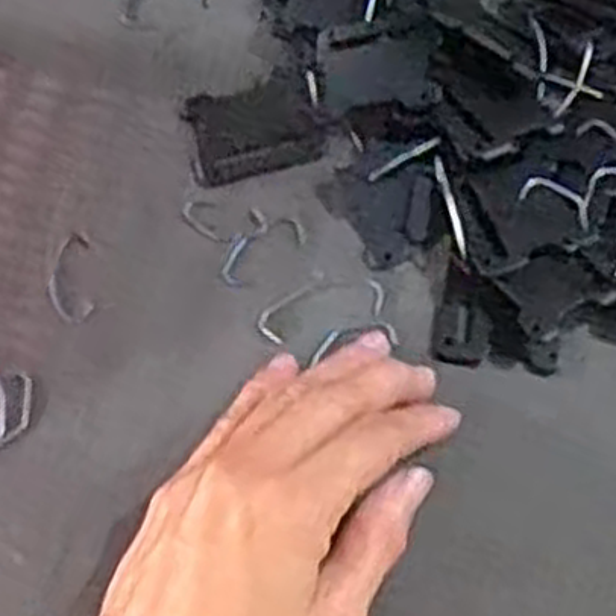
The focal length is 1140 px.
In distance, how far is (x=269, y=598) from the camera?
12.45 inches

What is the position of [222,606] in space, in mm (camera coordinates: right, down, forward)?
(-24, 83, 315)

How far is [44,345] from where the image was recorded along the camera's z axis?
1.344ft

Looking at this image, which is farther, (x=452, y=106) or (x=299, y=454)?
(x=452, y=106)

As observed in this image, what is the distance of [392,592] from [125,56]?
0.247 m

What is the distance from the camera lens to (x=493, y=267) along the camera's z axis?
398 mm

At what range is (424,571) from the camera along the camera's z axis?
36.8cm

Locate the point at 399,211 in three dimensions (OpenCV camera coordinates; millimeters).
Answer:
(34, -36, 428)

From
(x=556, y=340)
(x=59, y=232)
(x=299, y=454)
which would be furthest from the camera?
(x=59, y=232)

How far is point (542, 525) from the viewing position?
0.373 m

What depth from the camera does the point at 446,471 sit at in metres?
0.384

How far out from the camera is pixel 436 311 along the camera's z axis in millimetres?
409

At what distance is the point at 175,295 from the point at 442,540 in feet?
0.430

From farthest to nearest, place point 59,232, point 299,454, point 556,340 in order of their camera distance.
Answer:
point 59,232 > point 556,340 > point 299,454

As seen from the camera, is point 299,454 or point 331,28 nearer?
point 299,454

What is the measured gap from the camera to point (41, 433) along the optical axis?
15.49 inches

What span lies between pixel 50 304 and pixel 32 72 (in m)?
0.112

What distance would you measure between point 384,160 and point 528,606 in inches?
6.82

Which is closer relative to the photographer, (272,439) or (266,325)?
(272,439)

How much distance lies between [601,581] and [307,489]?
10.7cm

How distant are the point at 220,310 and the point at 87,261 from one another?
57 millimetres

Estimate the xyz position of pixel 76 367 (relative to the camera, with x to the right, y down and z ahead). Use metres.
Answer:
(-0.082, 0.021, 0.405)

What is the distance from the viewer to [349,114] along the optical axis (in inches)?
17.46
